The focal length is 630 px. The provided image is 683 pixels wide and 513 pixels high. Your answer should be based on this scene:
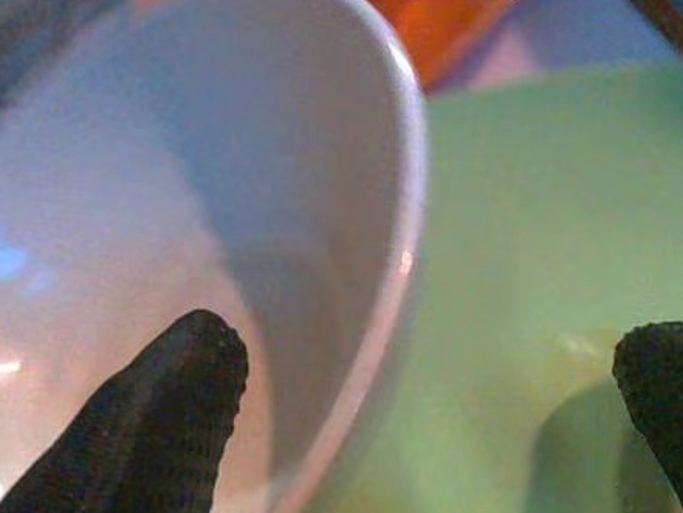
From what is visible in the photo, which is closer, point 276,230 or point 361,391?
point 361,391

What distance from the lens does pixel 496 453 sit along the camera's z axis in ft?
0.389

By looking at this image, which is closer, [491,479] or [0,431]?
[491,479]

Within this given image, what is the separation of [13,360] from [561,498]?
15.1cm

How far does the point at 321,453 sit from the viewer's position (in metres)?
0.083

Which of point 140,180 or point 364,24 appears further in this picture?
point 140,180

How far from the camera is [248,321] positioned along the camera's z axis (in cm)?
16.5

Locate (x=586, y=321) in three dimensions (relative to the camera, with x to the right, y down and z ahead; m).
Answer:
(0.051, 0.013, 0.125)

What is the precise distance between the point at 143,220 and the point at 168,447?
0.123 metres

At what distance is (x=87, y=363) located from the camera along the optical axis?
180mm

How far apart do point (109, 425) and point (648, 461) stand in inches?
3.42

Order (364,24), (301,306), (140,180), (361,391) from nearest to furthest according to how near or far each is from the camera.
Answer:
(361,391) → (364,24) → (301,306) → (140,180)

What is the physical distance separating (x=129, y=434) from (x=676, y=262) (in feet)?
0.347

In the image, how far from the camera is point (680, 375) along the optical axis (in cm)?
8.3

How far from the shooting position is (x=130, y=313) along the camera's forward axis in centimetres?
18.4

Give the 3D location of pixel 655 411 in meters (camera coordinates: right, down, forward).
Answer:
(0.048, 0.024, 0.090)

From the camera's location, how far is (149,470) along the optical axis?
7.0cm

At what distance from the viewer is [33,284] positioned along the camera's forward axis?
186mm

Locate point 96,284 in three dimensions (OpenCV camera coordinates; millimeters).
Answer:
(-72, 9, 187)

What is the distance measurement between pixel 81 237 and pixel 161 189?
0.028m

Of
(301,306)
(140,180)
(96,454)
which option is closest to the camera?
(96,454)

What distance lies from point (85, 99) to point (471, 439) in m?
0.144

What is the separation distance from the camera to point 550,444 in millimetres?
114
